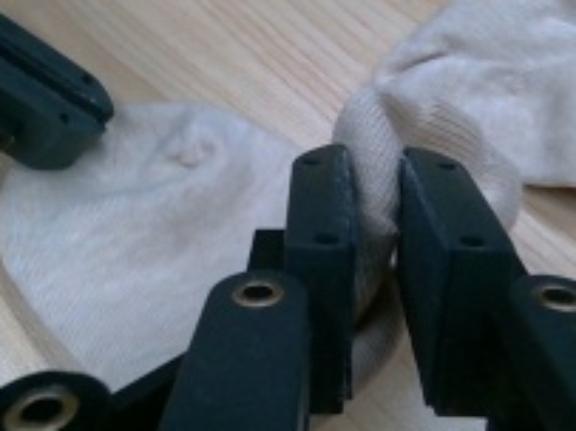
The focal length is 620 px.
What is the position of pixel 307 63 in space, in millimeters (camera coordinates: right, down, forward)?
(7, -51, 204)

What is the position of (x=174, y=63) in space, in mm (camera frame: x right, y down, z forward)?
(-38, -51, 207)

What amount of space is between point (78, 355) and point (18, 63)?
8.2cm

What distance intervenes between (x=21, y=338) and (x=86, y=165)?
0.169 ft

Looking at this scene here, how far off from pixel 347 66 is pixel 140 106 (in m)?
0.068

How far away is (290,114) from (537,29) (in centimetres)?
7.8

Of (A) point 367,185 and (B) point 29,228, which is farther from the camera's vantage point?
(B) point 29,228

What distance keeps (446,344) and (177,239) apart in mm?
95

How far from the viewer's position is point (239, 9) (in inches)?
8.75

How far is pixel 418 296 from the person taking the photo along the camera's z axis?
88 mm

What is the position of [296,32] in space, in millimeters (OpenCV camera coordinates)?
(3, -64, 214)

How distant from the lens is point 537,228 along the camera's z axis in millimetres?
163

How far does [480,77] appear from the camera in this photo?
0.177m

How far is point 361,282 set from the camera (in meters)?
0.101

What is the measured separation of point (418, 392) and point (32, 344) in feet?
0.290

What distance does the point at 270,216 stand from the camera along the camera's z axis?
166 millimetres

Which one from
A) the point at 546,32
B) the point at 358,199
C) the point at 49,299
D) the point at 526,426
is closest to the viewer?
the point at 526,426

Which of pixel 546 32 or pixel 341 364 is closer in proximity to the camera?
pixel 341 364

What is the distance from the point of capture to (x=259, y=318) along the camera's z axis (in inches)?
2.68

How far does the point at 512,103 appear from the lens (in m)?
0.175

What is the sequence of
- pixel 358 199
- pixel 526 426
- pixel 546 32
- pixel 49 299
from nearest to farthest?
pixel 526 426
pixel 358 199
pixel 49 299
pixel 546 32

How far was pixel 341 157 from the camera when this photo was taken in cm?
10.8
